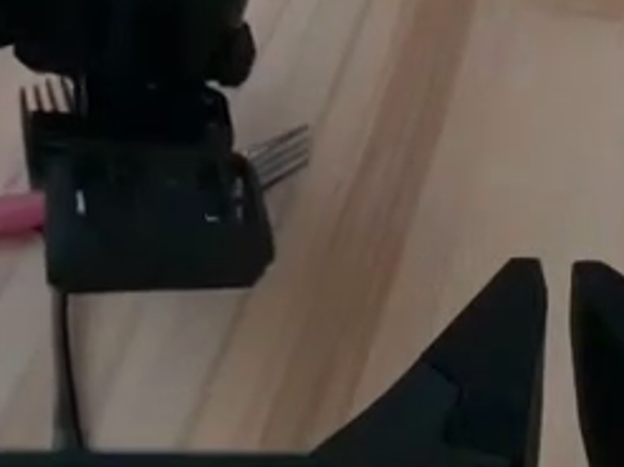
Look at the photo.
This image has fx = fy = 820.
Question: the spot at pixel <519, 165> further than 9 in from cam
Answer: Yep

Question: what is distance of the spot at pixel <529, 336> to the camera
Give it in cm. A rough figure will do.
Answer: 8

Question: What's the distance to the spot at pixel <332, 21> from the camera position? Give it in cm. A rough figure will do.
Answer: 37

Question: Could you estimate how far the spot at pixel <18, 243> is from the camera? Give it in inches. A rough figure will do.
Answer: 14

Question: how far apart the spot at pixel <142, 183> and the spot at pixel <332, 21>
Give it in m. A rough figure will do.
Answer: 0.16

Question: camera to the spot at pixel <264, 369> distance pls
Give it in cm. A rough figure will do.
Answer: 29

